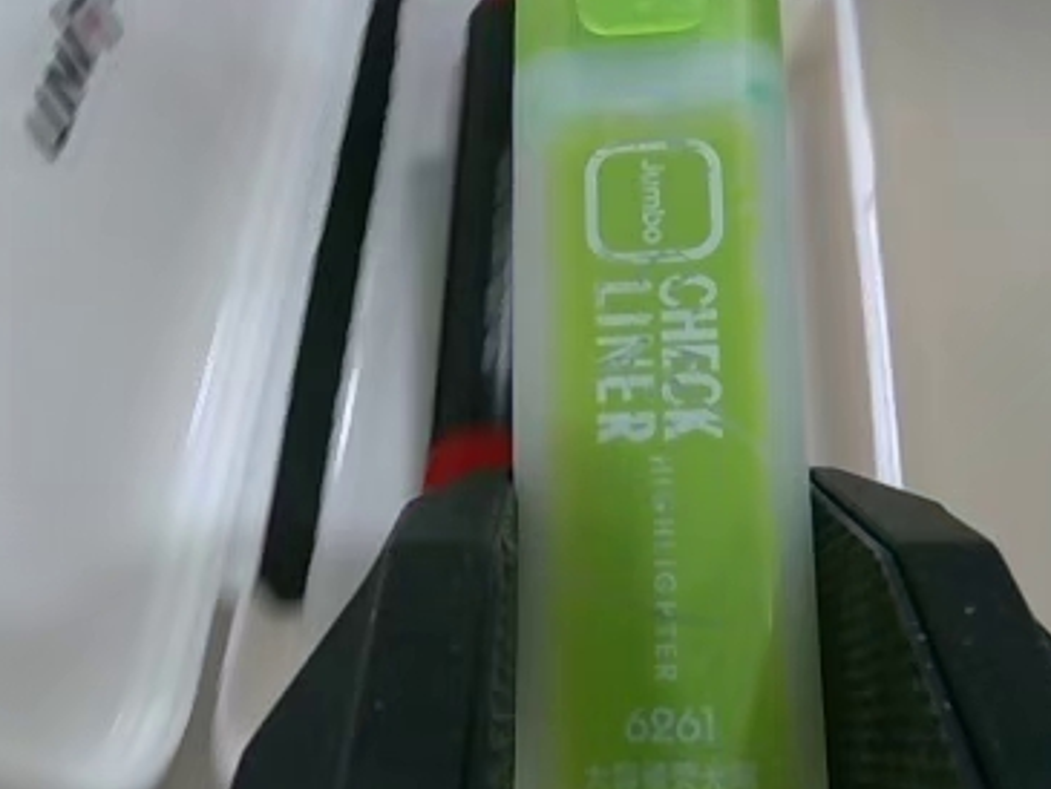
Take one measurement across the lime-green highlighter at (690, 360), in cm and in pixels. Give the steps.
Real size ≈ 2.5 cm
Edges: (513, 362), (801, 360)
Size in the image = √((801 - 513)² + (362 - 360)²) = 288 px
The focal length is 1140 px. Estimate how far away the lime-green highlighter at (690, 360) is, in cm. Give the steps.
Depth = focal length × real size / size in the image = 1140 × 2.5 / 288 = 9.9 cm
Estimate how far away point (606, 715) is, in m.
0.090
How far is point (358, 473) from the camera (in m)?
0.164
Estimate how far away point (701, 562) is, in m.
0.091
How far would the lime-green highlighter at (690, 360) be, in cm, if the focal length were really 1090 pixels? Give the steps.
Depth = focal length × real size / size in the image = 1090 × 2.5 / 288 = 9.5 cm
